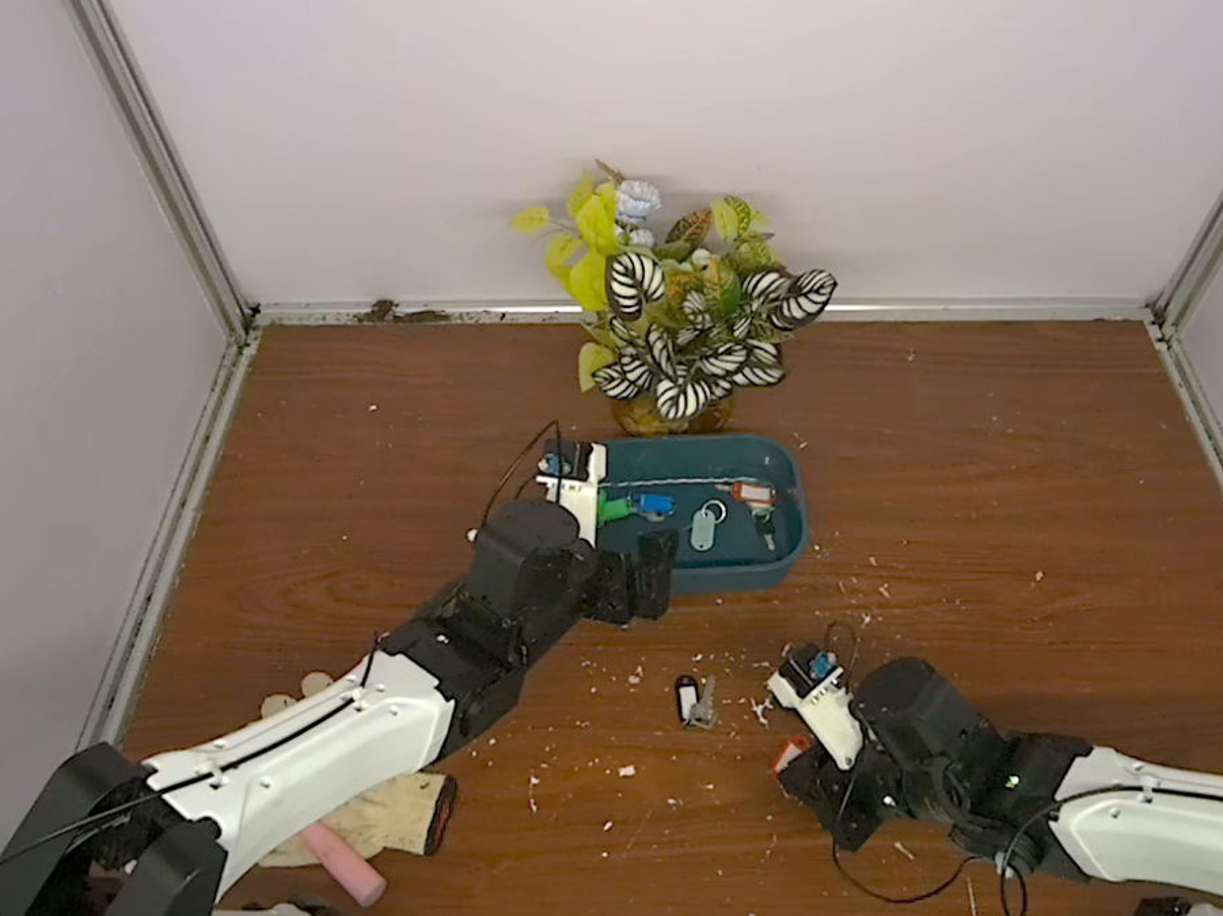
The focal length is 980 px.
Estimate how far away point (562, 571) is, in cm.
66.9
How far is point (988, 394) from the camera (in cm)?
115.9
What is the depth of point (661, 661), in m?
0.943
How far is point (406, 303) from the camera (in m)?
1.297
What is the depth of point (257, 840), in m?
0.484
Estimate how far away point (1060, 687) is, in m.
0.928
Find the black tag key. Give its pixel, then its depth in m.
(694, 702), 0.913 m
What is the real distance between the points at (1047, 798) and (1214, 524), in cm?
60.8
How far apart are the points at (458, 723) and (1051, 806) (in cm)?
37.0
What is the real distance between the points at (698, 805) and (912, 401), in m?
0.541
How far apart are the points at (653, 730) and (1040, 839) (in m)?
0.376
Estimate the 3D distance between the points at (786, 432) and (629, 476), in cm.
19.3
